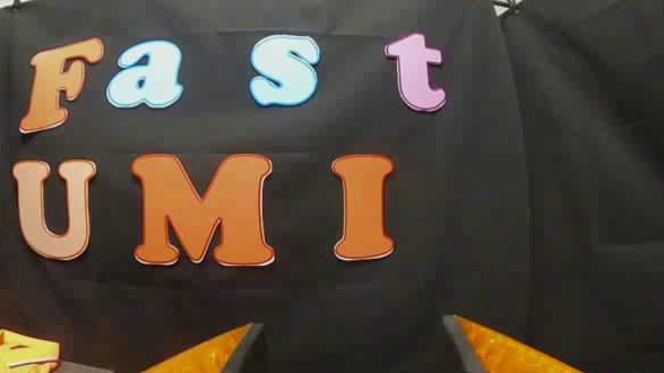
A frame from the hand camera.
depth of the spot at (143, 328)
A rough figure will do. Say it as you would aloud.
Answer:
eight hundred nineteen millimetres
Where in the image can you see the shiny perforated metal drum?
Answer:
not in the image
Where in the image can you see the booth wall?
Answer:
(639, 208)
